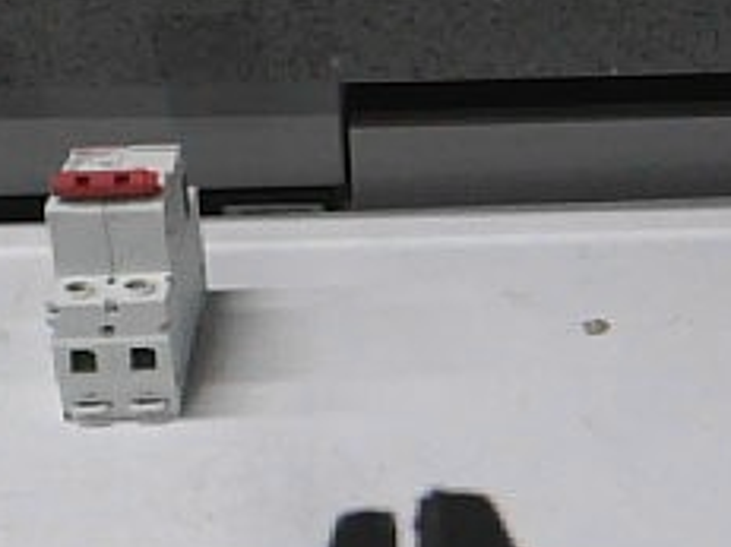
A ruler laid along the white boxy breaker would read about 8.0 centimeters.
